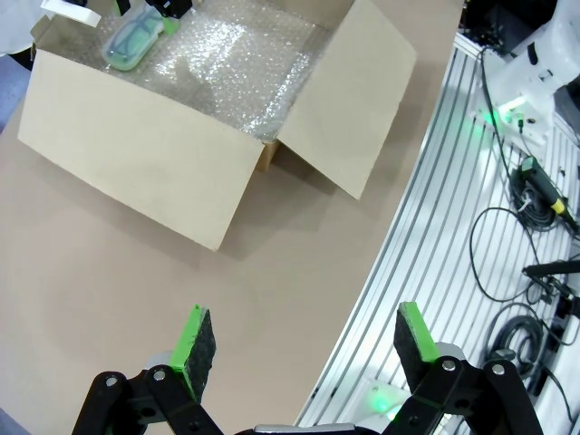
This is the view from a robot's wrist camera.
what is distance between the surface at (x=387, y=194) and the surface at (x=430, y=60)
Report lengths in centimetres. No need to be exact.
about 26 centimetres
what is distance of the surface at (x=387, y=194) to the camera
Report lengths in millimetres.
about 422 millimetres
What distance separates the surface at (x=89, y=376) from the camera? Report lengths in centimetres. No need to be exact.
about 34 centimetres
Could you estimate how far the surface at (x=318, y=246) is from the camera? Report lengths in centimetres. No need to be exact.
about 40 centimetres
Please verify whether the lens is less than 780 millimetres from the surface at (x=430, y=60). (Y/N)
Y
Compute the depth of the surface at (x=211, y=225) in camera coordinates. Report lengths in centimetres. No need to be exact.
about 34 centimetres
